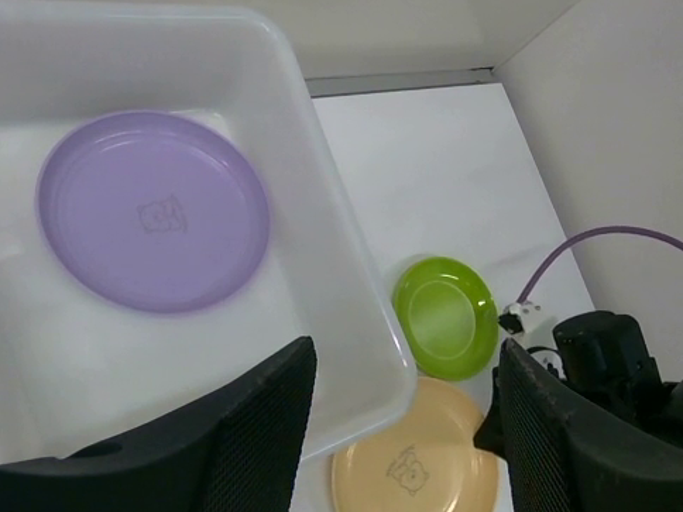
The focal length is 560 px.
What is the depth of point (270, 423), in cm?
10.4
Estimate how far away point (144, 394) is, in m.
0.481
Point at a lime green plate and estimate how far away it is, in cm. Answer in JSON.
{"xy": [443, 303], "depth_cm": 68.3}
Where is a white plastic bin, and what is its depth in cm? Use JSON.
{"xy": [76, 368], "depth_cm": 45.7}
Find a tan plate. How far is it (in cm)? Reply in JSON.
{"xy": [415, 491], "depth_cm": 59.7}
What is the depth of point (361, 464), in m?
0.575
